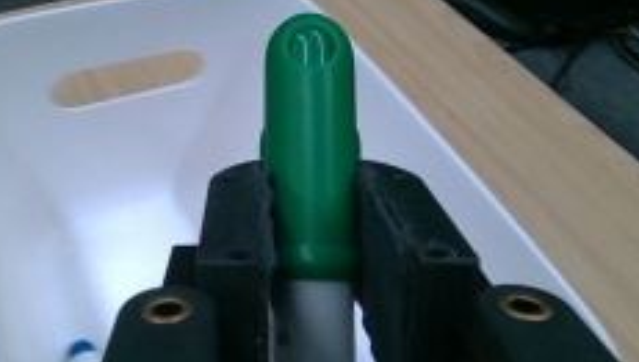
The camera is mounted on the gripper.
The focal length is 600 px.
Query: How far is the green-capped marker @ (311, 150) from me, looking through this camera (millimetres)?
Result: 104
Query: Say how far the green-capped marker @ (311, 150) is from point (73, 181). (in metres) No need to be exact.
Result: 0.27
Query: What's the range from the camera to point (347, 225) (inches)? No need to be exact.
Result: 4
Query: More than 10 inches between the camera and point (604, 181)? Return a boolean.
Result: true
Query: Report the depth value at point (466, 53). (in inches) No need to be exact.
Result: 22
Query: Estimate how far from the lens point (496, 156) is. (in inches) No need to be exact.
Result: 19
